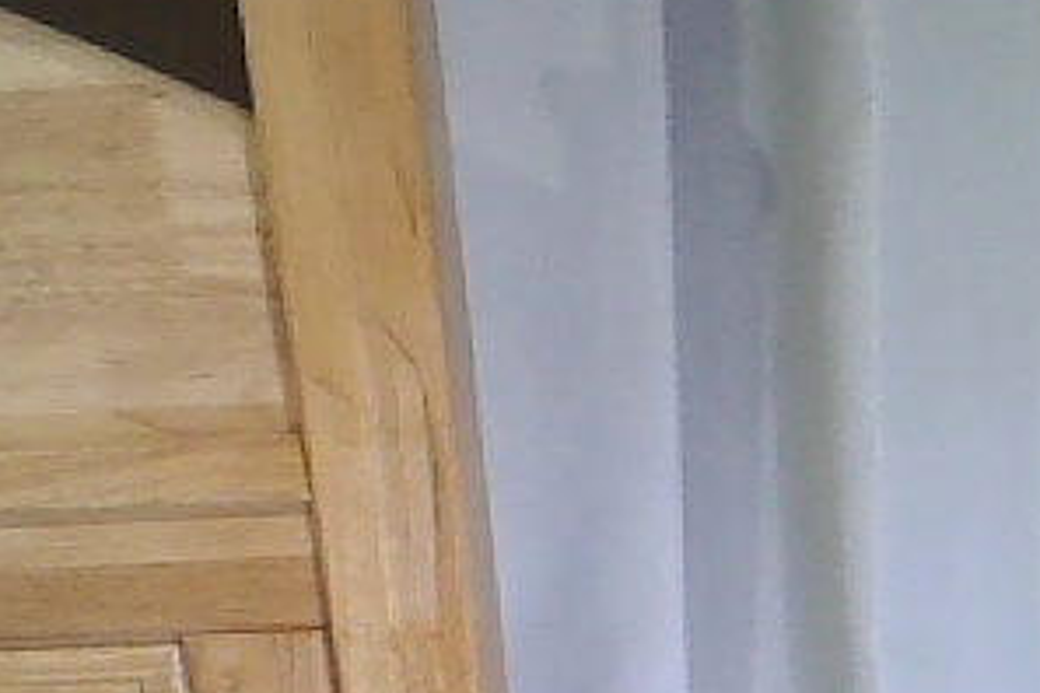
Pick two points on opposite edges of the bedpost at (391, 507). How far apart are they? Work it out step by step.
Real size ≈ 6.9 cm
Edges: (313, 516), (480, 498)
Apparent size = √((480 - 313)² + (516 - 498)²) = 168 px
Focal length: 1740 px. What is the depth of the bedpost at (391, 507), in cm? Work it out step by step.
Depth = focal length × real size / apparent size = 1740 × 6.9 / 168 = 71.5 cm
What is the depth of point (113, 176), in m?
0.68
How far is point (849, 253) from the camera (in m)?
0.73
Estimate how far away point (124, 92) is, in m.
0.67
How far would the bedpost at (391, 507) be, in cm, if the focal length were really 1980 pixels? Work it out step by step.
Depth = focal length × real size / apparent size = 1980 × 6.9 / 168 = 81.3 cm
